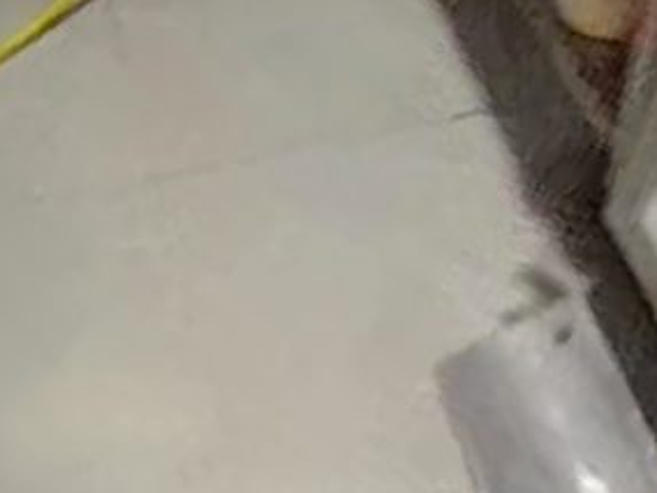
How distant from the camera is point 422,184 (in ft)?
6.080

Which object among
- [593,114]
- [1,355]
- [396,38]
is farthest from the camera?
[396,38]

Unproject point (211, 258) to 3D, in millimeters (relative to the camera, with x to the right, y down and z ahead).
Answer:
(-157, 15, 1771)

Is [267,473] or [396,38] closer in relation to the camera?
[267,473]

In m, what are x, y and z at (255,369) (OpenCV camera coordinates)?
(-0.096, 0.160, 1.731)

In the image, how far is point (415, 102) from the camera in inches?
87.78

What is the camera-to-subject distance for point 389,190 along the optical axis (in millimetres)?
1836

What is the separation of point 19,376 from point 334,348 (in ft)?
1.345

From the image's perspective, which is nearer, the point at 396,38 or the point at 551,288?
the point at 551,288

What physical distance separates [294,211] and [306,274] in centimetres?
9.0

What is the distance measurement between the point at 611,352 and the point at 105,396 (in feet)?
2.138

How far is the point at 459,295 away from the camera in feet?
5.827

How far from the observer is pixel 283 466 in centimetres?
167.8

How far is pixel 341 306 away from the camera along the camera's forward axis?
5.831 ft

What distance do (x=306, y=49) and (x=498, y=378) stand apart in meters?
0.742

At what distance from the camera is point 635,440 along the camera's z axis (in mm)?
1653

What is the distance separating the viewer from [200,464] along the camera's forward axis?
1.656 metres

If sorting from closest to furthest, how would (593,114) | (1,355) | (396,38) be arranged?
(1,355) < (593,114) < (396,38)

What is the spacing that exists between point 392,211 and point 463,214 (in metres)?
0.099

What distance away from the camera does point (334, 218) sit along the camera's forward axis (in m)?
1.827

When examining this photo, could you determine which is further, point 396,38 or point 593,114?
point 396,38

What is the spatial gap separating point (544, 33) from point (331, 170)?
0.381 meters

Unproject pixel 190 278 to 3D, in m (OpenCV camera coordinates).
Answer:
(-0.183, 0.043, 1.753)
